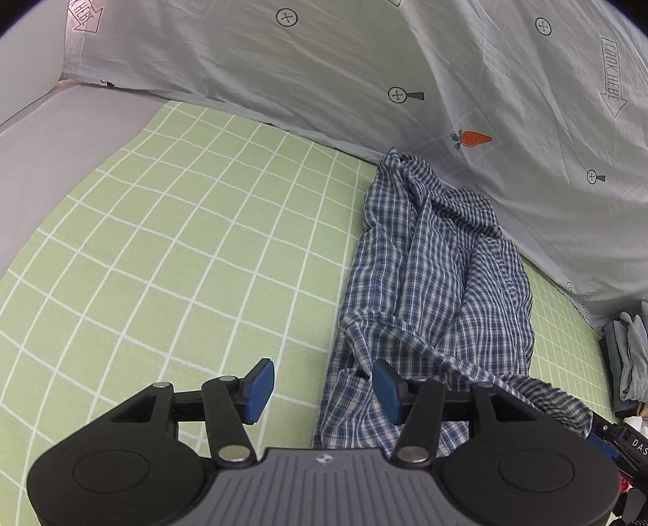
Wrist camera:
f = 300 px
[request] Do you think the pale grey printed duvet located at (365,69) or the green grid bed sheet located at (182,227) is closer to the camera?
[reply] the green grid bed sheet
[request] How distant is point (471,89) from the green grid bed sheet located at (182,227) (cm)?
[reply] 40.6 cm
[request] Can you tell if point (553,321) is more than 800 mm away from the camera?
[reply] nope
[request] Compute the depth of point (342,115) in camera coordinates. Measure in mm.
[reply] 382 mm
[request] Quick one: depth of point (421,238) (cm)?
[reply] 28.9 cm
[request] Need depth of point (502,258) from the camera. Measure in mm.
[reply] 375 mm
